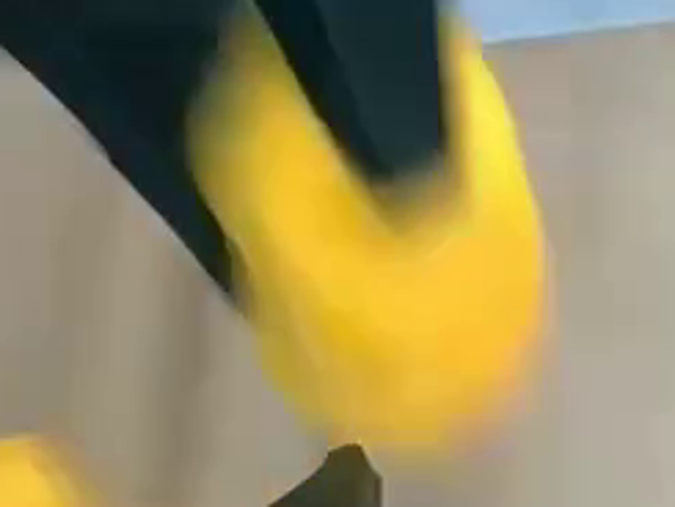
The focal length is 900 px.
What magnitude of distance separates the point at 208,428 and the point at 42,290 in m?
0.10

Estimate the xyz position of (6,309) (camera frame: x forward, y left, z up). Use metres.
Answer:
(0.350, 0.118, -0.022)

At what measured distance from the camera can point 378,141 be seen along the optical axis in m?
0.11

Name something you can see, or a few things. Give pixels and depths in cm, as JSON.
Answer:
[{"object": "lemon", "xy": [387, 254], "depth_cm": 11.8}]

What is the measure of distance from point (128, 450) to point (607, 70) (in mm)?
226

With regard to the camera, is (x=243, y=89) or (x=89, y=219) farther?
(x=89, y=219)

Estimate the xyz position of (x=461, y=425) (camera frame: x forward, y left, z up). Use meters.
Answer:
(0.126, -0.018, -0.025)

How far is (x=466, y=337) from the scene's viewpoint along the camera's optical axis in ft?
0.40

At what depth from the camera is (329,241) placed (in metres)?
0.12

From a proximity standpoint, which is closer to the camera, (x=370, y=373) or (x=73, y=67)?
(x=370, y=373)

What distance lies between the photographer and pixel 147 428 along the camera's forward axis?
0.30m

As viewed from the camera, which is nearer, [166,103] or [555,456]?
[166,103]

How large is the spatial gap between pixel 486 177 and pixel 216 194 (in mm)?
39

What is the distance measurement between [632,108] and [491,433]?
0.478 ft

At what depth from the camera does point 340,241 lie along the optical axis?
0.389ft

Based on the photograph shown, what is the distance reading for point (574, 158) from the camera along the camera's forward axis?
1.066ft

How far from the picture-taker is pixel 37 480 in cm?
25.4

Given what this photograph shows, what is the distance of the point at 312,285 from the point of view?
12.0 centimetres
